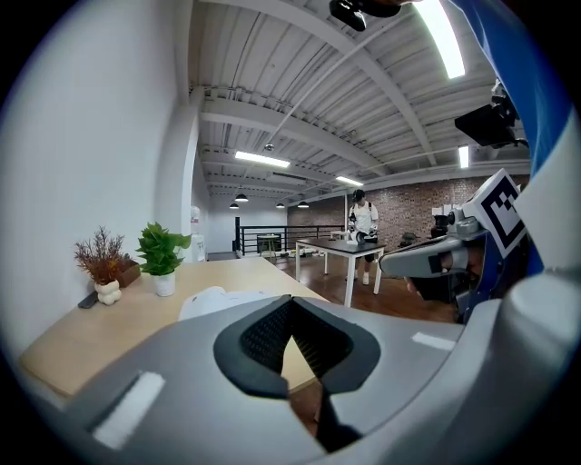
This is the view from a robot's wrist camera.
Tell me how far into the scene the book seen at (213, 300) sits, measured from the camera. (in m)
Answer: In this image, the depth of the book seen at (213, 300) is roughly 0.400 meters.
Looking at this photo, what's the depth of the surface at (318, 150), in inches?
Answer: Relative to the camera, the surface at (318, 150) sits at a depth of 127.1 inches.
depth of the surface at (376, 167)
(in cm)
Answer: Measured from the camera, the surface at (376, 167) is 344.7 centimeters away.
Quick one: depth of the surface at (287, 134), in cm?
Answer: The range from the camera to the surface at (287, 134) is 213.5 centimeters.
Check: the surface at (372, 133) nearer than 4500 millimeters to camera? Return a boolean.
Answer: True
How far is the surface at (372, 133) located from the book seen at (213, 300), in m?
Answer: Measured in 3D, the distance from the surface at (372, 133) to the book seen at (213, 300) is 3.658 meters.
